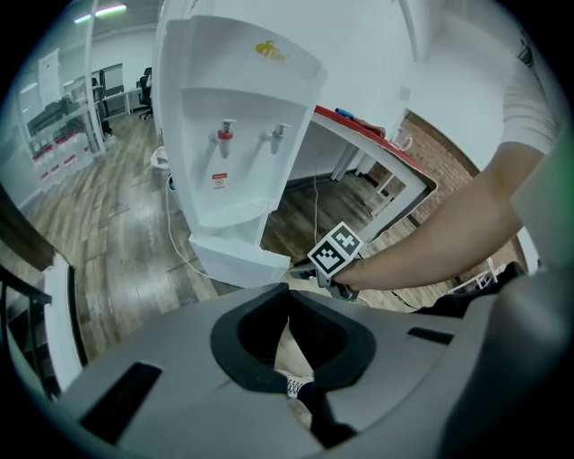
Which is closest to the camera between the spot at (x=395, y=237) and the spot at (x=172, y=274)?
The spot at (x=172, y=274).
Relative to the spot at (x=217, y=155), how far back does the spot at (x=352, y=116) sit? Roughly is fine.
About 0.34 meters.
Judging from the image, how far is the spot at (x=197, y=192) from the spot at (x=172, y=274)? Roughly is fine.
About 0.60 meters.
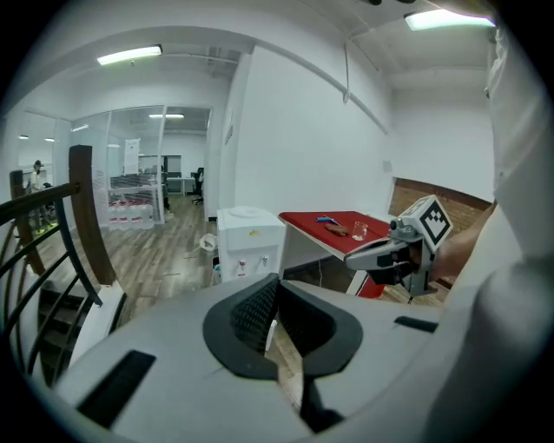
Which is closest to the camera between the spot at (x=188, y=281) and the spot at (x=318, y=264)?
The spot at (x=188, y=281).
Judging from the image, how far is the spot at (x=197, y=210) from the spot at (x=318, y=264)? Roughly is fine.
About 3.05 meters.
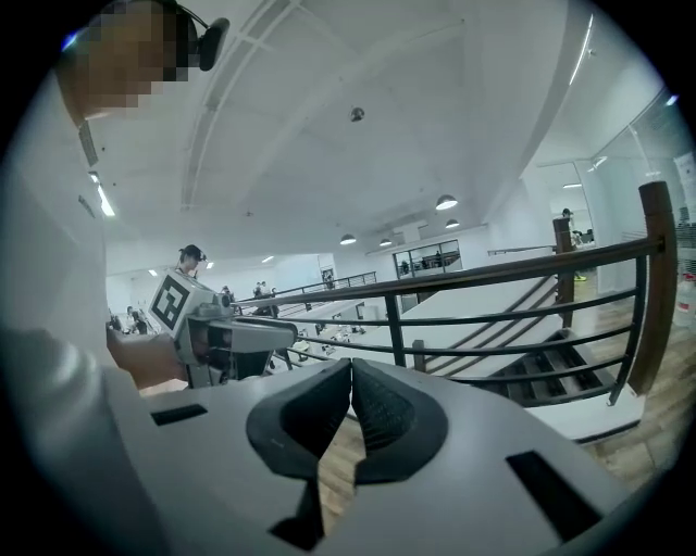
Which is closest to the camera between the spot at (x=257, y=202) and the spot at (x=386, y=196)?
The spot at (x=257, y=202).
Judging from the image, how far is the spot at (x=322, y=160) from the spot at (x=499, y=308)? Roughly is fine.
About 3.74 meters.
